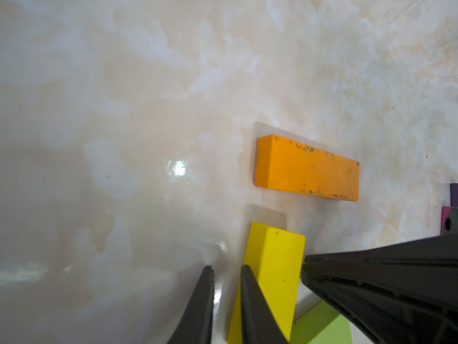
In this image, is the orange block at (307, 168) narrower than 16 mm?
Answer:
No
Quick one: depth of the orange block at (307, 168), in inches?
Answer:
4.6 in
